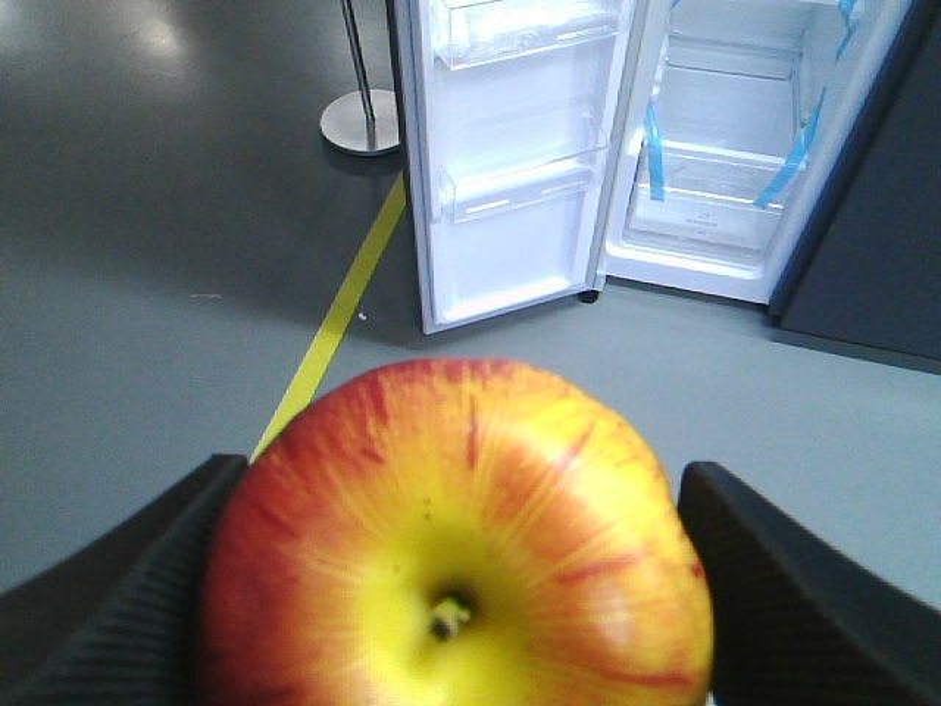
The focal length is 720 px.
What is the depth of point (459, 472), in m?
0.09
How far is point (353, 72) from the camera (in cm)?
218.0
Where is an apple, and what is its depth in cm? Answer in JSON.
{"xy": [456, 536], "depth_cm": 9.2}
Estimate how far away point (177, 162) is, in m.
1.93
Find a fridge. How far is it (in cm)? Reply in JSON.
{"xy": [641, 140], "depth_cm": 135.2}
